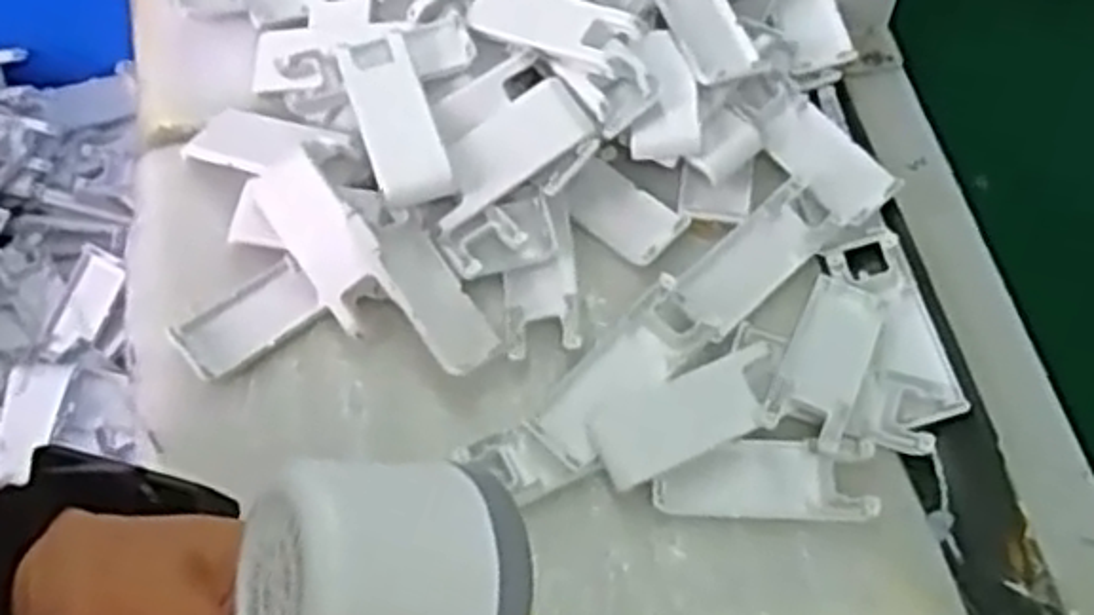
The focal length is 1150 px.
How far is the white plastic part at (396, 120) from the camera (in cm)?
60.5
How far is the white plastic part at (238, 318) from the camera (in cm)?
58.7
